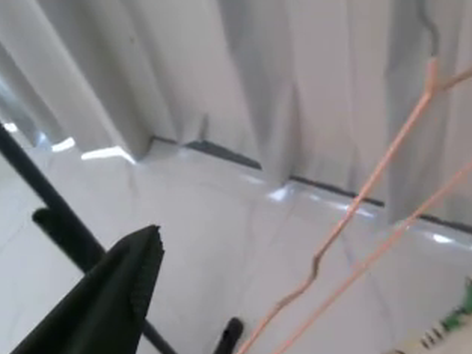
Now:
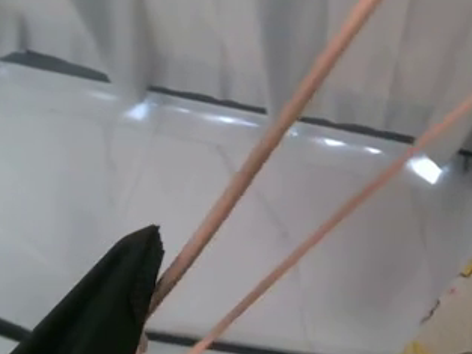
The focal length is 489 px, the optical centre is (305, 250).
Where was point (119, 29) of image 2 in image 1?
[277, 130]
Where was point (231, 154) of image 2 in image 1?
[349, 238]
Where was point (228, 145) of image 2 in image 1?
[348, 230]
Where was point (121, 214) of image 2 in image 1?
[251, 275]
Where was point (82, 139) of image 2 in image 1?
[231, 211]
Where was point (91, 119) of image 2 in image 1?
[241, 197]
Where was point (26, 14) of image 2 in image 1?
[210, 115]
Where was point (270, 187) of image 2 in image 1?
[379, 269]
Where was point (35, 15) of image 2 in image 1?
[216, 116]
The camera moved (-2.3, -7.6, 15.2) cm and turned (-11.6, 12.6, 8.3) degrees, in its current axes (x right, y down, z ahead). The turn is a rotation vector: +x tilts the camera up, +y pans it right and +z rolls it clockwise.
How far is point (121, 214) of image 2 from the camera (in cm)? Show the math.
In image 1: (251, 275)
Lens distortion: small
With the camera's turn undone = (251, 275) rotated by (11.6, -12.6, -8.3) degrees = (134, 190)
Shift in y = 190 - 214 = -24 px
Pixels from centre = 190 - 250 = -60 px
Depth = (focal length * move down - pixels from centre * move ahead) / shift = (489 * (-7.6) - (-60) * 15.2) / (-24) = (-3716.4 - (-912)) / (-24) = -2804.4 / (-24) = 116.9 cm
